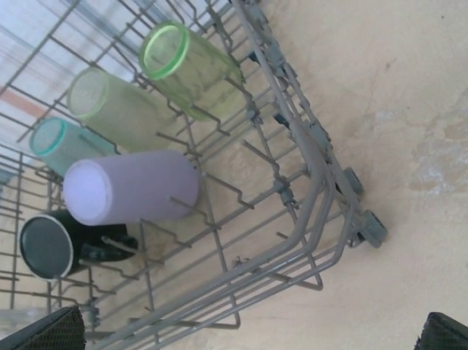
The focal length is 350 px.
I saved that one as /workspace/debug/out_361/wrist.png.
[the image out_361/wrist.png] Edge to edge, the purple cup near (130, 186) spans 67 mm.
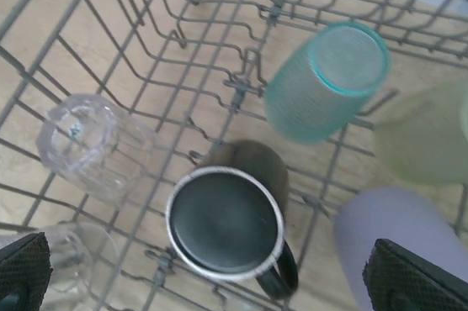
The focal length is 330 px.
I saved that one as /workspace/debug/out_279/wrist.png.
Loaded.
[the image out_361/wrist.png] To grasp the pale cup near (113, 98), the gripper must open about 69 mm.
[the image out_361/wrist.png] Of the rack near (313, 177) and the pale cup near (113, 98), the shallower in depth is the rack.
